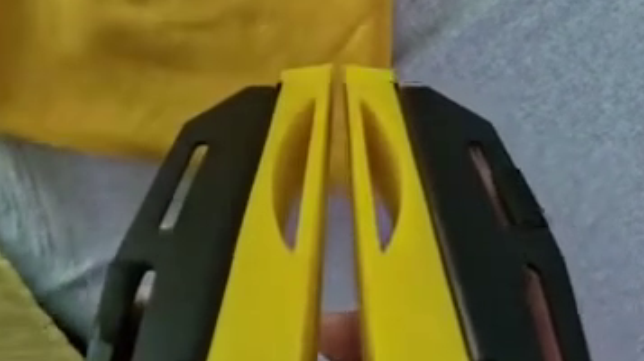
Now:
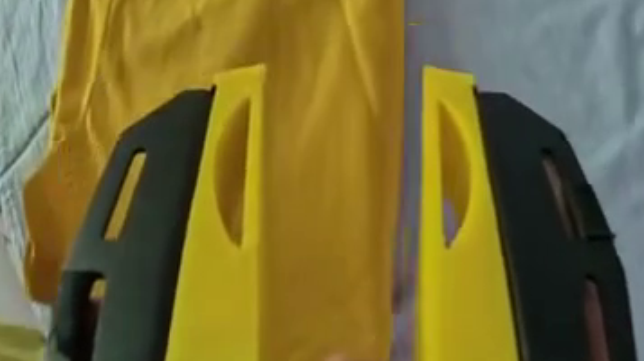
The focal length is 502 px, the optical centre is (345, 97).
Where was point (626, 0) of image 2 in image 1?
out of view
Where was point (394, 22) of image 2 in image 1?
out of view
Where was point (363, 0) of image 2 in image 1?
out of view
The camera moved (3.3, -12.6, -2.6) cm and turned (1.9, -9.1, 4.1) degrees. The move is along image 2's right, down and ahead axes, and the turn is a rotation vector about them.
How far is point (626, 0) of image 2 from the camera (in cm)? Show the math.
Same point in image 1: out of view, so can't triangulate
Depth ≈ 23.7 cm
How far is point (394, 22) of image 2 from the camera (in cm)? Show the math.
Same point in image 1: out of view, so can't triangulate
Depth ≈ 28.0 cm
